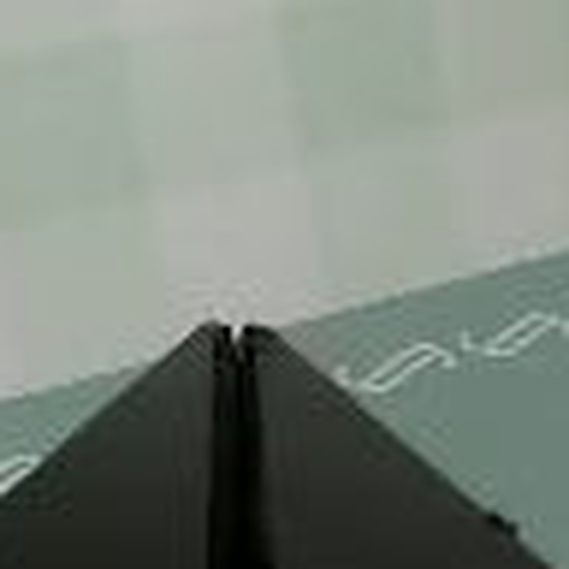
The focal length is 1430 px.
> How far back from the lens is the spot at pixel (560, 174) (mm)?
around 371 millimetres
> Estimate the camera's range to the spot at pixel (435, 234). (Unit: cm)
around 36.4 centimetres
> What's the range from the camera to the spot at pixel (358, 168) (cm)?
around 35.4 centimetres
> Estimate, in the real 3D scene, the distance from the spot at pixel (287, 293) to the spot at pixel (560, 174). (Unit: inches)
around 3.1 inches
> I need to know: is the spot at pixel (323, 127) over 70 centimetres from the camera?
no
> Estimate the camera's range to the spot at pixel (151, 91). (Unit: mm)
around 334 millimetres
